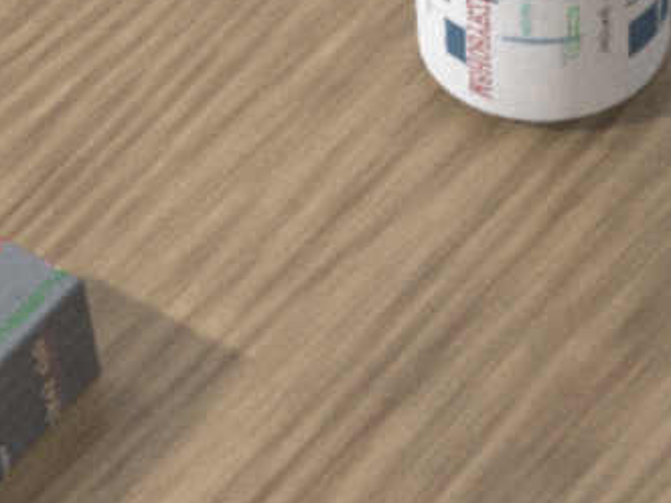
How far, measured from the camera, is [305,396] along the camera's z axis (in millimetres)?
691

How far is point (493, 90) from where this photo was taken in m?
0.733

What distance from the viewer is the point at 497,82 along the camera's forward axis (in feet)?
2.395

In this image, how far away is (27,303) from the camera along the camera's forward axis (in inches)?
26.35

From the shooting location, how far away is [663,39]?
0.743 m

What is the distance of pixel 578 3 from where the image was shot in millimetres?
708
